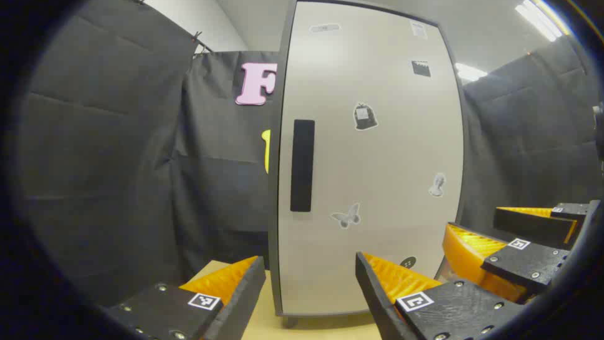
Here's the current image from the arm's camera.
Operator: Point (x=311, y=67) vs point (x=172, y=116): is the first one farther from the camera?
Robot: no
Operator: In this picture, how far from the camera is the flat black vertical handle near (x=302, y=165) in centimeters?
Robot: Somewhere near 36.8 cm.
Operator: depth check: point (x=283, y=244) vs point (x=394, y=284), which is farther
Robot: Point (x=283, y=244), I'd say.
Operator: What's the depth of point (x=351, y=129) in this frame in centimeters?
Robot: 36.5 cm from the camera.
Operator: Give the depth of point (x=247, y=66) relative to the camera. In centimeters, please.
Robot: Roughly 118.0 cm from the viewpoint.
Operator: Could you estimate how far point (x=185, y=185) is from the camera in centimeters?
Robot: Somewhere near 112.6 cm.
